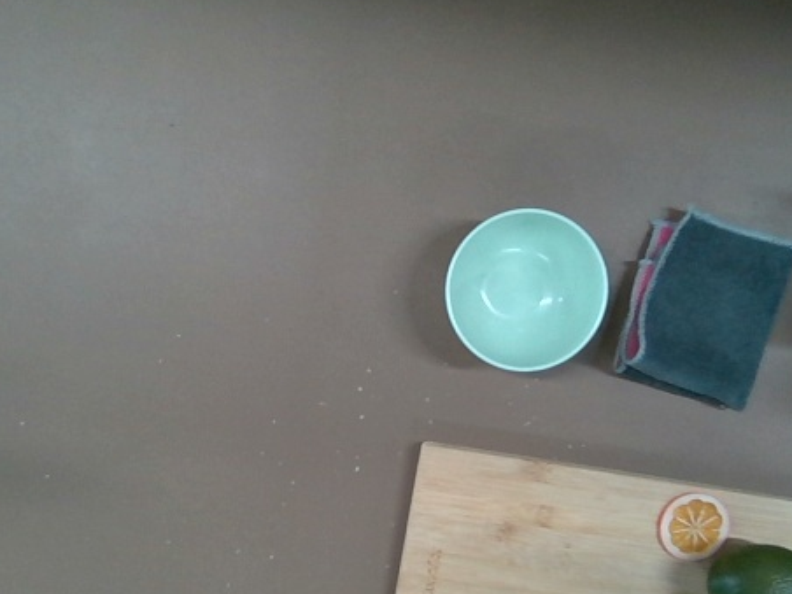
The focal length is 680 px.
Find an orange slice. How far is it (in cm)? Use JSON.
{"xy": [693, 526], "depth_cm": 55.5}
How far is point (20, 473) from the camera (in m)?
0.583
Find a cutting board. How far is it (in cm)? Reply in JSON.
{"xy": [507, 531], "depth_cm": 56.4}
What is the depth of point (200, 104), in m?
0.542
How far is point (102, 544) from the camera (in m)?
0.590
